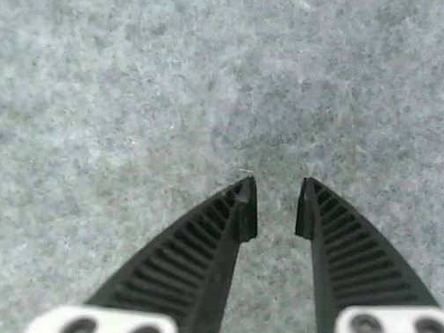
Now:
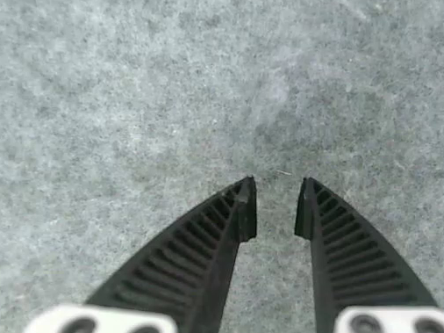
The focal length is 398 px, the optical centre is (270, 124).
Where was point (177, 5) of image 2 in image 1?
[122, 18]
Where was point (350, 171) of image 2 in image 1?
[313, 162]
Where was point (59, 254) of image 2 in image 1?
[31, 277]
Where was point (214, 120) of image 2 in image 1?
[171, 127]
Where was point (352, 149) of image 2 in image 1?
[313, 140]
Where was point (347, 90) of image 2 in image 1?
[299, 82]
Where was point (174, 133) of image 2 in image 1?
[132, 144]
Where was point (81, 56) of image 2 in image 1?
[32, 80]
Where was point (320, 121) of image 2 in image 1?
[277, 115]
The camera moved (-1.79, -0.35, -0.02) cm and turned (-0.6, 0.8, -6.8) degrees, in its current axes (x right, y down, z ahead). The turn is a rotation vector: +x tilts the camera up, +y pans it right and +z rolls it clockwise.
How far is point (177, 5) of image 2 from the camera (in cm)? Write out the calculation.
In image 1: (122, 18)
Lens distortion: small
Corrected for the turn = (122, 18) rotated by (0.6, -0.8, 6.8) degrees = (129, -4)
Parallax in x = 129 - 177 = -48 px
Pixels from centre = 129 - 270 = -141 px
Depth = (focal length * move right - pixels from centre * move ahead) / parallax = (398 * (-1.79) - (-141) * (-0.02)) / (-48) = (-712.42 - 2.82) / (-48) = -715.24 / (-48) = 14.9 cm
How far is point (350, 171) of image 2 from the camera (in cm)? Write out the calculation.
In image 1: (313, 162)
Lens distortion: small
Corrected for the turn = (313, 162) rotated by (0.6, -0.8, 6.8) degrees = (303, 162)
Parallax in x = 303 - 350 = -47 px
Pixels from centre = 303 - 270 = 33 px
Depth = (focal length * move right - pixels from centre * move ahead) / parallax = (398 * (-1.79) - 33 * (-0.02)) / (-47) = (-712.42 - (-0.66)) / (-47) = -711.76 / (-47) = 15.1 cm
